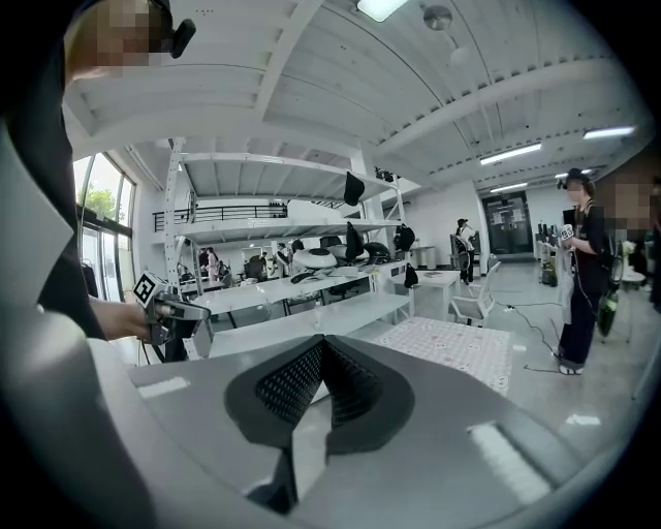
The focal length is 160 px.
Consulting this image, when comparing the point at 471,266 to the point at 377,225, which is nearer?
the point at 377,225

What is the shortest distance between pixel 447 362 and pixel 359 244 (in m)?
0.883

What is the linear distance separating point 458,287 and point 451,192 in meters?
3.615

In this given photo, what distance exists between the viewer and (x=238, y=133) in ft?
4.394

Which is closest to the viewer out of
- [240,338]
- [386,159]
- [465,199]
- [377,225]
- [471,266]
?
[240,338]

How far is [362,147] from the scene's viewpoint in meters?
2.028

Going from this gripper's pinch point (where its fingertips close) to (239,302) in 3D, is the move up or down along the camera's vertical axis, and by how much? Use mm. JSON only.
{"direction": "down", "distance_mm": 175}

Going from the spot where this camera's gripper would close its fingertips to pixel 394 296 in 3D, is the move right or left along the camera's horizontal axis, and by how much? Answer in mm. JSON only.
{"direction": "right", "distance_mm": 802}

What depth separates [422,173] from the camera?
321.7 cm

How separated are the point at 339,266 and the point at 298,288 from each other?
1.845 feet

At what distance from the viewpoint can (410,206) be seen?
480.0 cm

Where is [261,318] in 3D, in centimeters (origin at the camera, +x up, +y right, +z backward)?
(-109.9, -122.7, -266.8)

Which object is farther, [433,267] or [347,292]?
[433,267]

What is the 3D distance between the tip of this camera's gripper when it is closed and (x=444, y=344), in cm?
91.6

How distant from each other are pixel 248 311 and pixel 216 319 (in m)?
0.804

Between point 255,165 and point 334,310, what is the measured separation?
1441 millimetres

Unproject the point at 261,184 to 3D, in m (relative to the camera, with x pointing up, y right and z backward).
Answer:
(0.640, -0.563, -1.198)

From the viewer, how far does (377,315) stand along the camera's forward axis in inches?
51.30

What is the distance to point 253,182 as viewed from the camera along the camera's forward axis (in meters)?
1.126

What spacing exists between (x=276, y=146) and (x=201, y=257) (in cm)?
429.3

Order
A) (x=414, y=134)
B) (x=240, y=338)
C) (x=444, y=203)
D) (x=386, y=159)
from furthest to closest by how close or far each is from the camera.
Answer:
(x=444, y=203) > (x=386, y=159) > (x=414, y=134) > (x=240, y=338)

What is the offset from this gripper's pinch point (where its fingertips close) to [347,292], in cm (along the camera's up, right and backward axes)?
(-47.6, 31.6, -232.2)

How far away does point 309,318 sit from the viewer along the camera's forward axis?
4.585ft

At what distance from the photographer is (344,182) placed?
4.504 feet

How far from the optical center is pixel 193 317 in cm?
26.1

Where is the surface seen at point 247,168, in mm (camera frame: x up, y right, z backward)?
(625, -555, -918)

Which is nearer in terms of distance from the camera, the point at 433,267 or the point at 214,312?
the point at 214,312
